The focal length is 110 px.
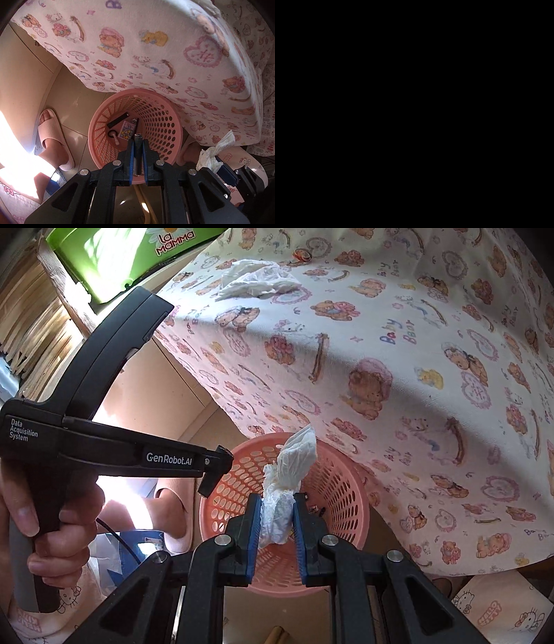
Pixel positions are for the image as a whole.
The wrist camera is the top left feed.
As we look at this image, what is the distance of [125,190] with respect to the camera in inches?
17.78

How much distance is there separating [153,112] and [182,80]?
0.253m

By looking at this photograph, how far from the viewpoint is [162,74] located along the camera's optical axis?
11.1cm

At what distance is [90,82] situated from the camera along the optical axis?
0.275 metres

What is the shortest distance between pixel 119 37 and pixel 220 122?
25.3 cm

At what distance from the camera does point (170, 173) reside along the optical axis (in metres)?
0.067

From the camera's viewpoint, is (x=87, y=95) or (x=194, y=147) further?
(x=194, y=147)

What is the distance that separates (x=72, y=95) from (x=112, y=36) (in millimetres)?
404

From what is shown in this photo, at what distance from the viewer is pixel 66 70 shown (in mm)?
366

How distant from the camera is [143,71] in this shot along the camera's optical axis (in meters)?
0.122

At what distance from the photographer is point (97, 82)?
0.260 m

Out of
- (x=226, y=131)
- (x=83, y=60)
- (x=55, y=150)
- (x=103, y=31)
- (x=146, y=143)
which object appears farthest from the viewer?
(x=55, y=150)

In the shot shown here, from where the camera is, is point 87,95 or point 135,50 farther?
point 87,95

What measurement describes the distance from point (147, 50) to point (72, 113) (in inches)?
16.46

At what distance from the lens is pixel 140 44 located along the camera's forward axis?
68mm

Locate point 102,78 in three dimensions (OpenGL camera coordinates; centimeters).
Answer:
(-7.7, 8.0, -21.7)

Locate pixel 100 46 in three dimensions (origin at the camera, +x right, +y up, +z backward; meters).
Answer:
(-0.036, 0.068, -0.085)
